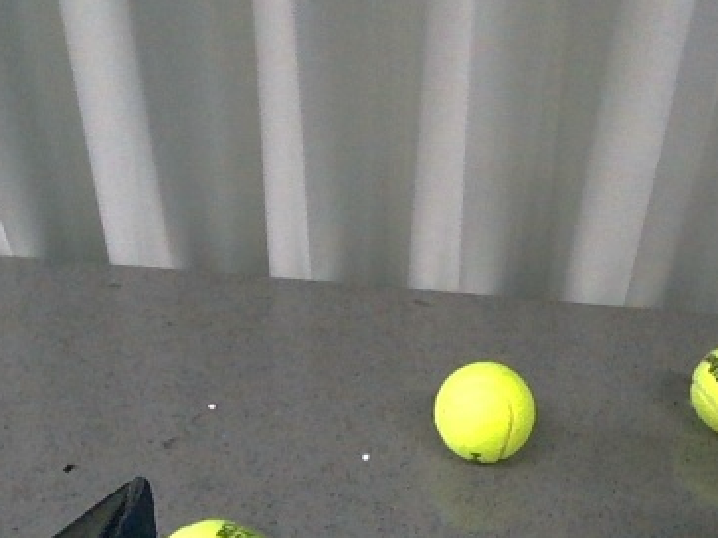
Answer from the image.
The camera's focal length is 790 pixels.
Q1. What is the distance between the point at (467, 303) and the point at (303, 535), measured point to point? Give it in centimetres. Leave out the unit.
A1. 32.5

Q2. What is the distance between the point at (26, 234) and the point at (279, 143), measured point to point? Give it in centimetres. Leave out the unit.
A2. 27.8

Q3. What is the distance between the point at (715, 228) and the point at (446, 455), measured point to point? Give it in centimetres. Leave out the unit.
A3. 34.7

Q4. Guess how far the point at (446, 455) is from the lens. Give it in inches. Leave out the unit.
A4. 20.6

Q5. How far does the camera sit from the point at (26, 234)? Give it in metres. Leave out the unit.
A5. 0.777

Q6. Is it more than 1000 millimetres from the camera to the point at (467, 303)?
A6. No.

